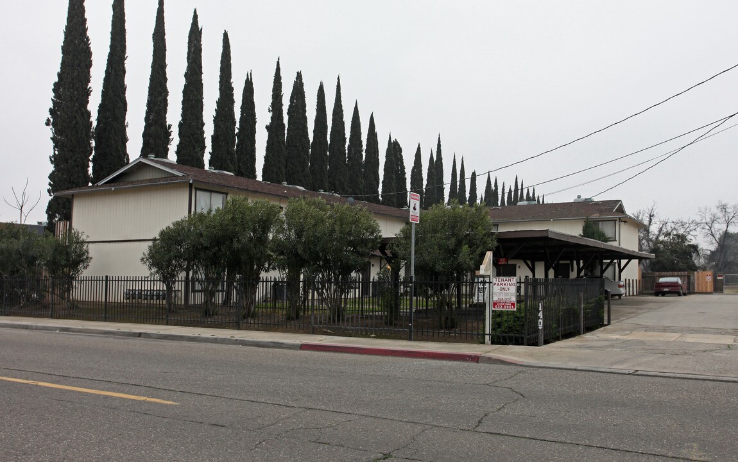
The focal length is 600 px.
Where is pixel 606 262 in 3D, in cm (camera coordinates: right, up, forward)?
(1799, -236, 4516)

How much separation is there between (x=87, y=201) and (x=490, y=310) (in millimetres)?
24414

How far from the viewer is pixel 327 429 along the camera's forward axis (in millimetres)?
6254

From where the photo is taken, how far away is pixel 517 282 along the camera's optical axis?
543 inches

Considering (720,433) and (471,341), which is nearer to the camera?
(720,433)

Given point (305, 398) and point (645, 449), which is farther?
point (305, 398)

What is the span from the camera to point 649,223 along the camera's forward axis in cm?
7050

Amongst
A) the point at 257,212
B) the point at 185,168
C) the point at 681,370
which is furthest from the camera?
the point at 185,168

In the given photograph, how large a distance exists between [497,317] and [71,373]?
30.3ft

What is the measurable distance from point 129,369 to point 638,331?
46.7 ft

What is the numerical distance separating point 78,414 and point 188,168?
1020 inches

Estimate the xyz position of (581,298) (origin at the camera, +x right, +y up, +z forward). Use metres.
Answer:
(6.02, -1.90, 16.89)

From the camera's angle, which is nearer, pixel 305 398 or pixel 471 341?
pixel 305 398

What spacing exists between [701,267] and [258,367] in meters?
74.4

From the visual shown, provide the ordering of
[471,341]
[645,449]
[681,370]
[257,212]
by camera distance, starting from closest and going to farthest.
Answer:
[645,449] < [681,370] < [471,341] < [257,212]

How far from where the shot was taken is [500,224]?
5116 centimetres

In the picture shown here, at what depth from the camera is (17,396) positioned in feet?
25.6

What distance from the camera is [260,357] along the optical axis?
492 inches

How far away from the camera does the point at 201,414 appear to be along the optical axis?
270 inches

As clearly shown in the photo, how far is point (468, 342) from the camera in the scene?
1449cm

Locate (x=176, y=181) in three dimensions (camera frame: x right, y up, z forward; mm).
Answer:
(-8590, 2223, 26672)

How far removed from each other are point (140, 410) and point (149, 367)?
3.67 metres

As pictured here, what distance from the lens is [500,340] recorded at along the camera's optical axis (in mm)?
14336
